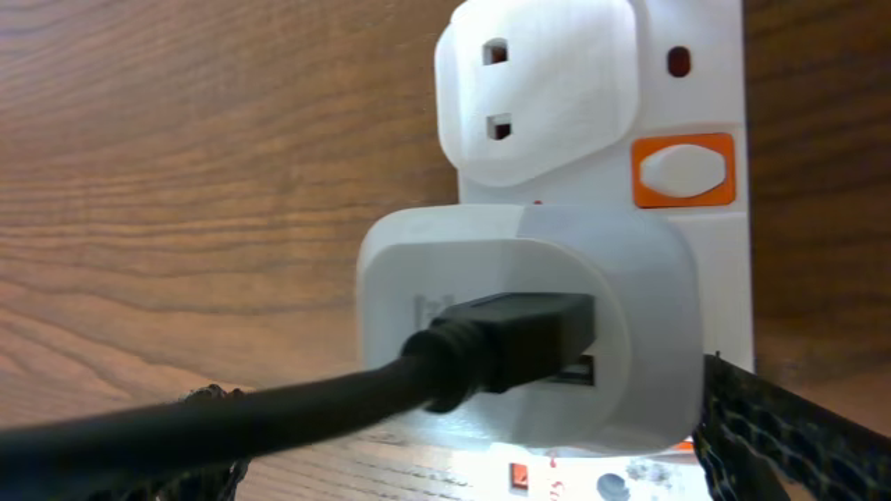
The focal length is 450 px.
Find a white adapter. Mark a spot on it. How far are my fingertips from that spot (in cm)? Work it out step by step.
Where the fingertips would meet: pixel (440, 414), depth ~ 9.5 cm
White adapter: pixel (589, 85), depth ~ 9.8 cm
Forward = object depth - fingertip depth = 9.8 - 9.5 = 0.3 cm
Right of the fingertips ~ 3.2 cm
Down from the fingertips ~ -7.0 cm
Total distance = sqrt(forward**2 + right**2 + down**2) = sqrt(0.3**2 + 3.2**2 + (-7.0)**2) = 7.7 cm
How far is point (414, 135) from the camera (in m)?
0.152
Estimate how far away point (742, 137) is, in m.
0.096
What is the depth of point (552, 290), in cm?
7.5
